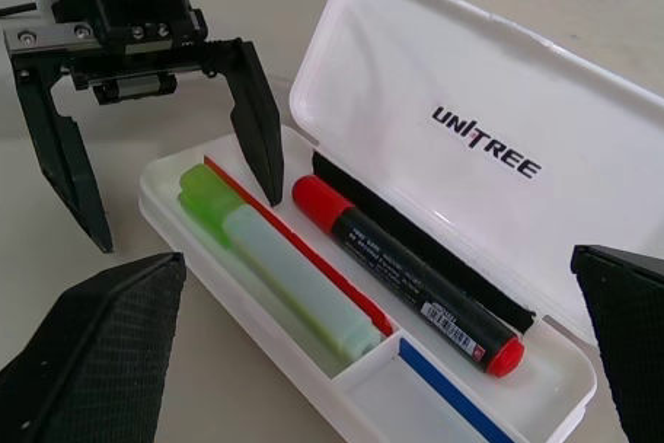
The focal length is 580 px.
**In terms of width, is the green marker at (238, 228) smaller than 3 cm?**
yes

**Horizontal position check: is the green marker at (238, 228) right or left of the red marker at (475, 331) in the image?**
left

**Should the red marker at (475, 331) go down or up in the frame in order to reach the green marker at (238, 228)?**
up

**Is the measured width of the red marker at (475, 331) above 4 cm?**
no

